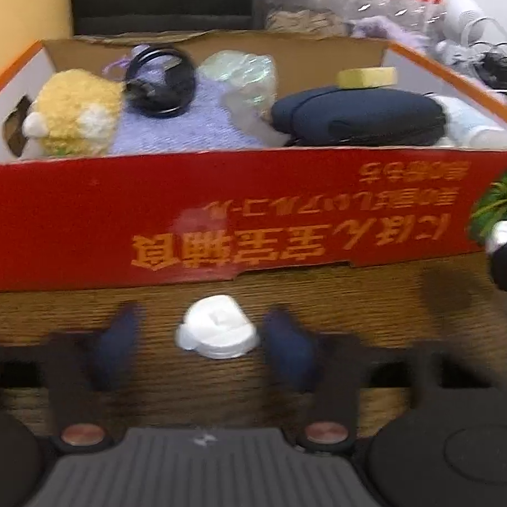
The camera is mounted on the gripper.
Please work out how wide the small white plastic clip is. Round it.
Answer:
It measures about 3cm.
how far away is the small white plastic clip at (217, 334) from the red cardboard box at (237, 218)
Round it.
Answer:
The distance is about 5cm.
